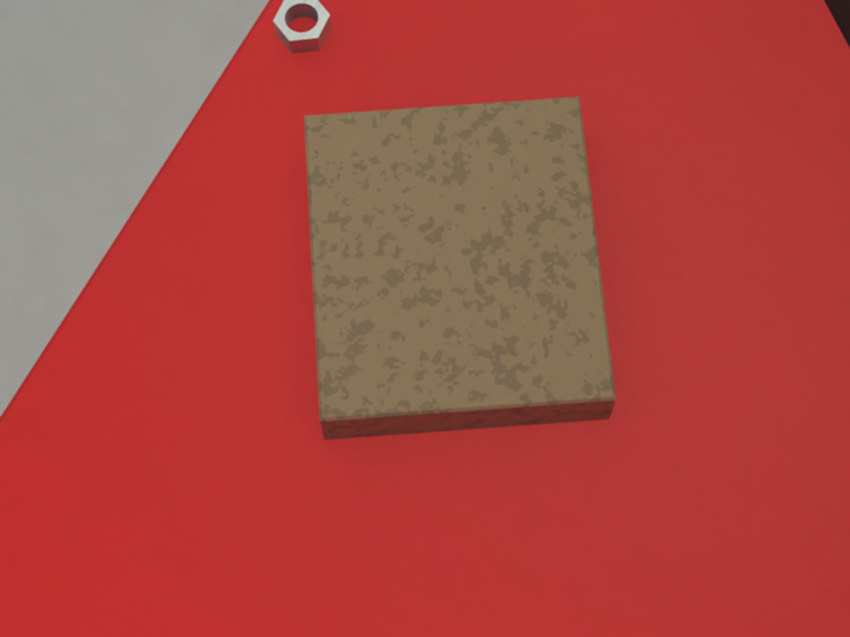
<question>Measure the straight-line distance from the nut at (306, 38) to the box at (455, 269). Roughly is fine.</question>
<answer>10 cm</answer>
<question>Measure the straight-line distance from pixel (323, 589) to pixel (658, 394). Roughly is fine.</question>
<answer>12 cm</answer>
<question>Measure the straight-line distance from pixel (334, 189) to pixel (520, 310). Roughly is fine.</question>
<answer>7 cm</answer>
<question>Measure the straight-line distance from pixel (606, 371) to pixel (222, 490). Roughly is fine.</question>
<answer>12 cm</answer>
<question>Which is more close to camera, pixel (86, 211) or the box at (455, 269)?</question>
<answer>The box at (455, 269)</answer>
